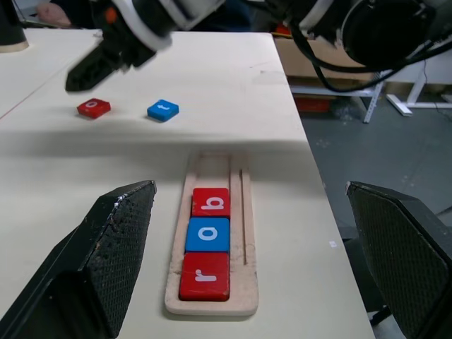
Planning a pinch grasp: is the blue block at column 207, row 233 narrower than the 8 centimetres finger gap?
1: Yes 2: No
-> 1: Yes
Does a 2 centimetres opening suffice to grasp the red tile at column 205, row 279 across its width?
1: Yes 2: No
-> 2: No
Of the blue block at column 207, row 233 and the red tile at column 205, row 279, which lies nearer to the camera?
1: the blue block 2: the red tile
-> 2: the red tile
